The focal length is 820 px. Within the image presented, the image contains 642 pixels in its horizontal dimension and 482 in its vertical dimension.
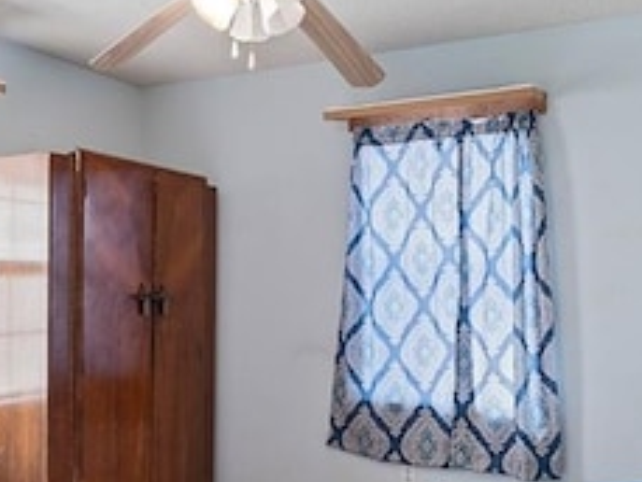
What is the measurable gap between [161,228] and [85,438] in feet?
3.46

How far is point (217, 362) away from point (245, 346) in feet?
0.63

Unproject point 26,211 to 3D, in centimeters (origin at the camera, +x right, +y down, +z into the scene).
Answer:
(-122, -12, 332)

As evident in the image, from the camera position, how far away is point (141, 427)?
3702 mm

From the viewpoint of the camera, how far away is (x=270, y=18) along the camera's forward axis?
7.35 feet

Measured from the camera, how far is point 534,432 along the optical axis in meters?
3.48

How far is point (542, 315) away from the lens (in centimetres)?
350

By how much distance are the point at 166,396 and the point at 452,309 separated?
4.64 feet

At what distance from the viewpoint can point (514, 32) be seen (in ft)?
12.2

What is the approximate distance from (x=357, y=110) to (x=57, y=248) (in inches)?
58.0

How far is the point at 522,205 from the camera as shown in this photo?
3.57 metres

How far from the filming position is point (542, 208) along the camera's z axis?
3.55 meters

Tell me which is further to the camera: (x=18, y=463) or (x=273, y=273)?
(x=273, y=273)

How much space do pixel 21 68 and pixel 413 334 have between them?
7.24 feet

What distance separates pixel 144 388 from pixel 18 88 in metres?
1.52

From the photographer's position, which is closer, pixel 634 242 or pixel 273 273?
pixel 634 242

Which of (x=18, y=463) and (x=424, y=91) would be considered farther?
(x=424, y=91)

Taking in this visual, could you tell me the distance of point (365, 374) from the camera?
3.86m

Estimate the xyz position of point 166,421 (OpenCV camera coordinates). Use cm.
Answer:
(-75, 88, 388)

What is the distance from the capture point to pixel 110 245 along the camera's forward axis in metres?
3.53

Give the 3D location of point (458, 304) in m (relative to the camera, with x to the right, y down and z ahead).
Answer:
(0.60, 0.29, 3.67)
